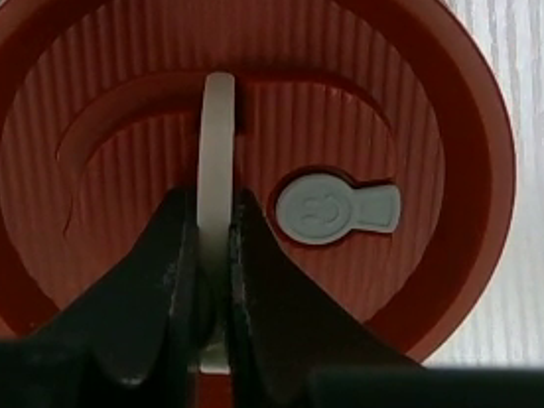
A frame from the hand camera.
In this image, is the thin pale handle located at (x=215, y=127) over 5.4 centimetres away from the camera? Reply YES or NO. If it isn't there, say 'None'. YES.
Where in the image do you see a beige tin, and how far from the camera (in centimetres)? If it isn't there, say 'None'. None
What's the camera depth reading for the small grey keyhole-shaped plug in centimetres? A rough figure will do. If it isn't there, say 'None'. Approximately 15 centimetres.
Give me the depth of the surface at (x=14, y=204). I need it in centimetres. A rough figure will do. Approximately 15 centimetres.
